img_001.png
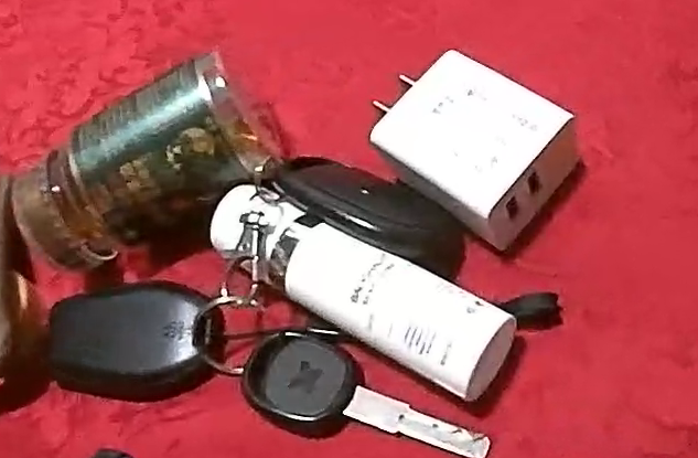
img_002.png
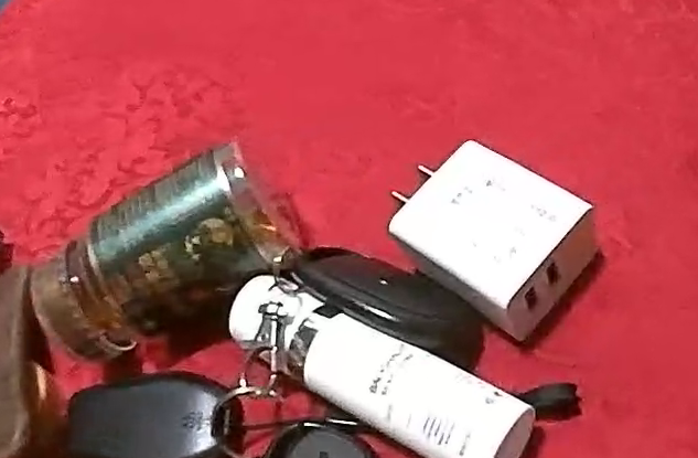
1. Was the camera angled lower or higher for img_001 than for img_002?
Lower.
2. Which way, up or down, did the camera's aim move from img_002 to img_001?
Down.
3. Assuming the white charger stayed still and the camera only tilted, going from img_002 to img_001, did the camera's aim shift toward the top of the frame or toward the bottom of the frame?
Toward the bottom of the frame.
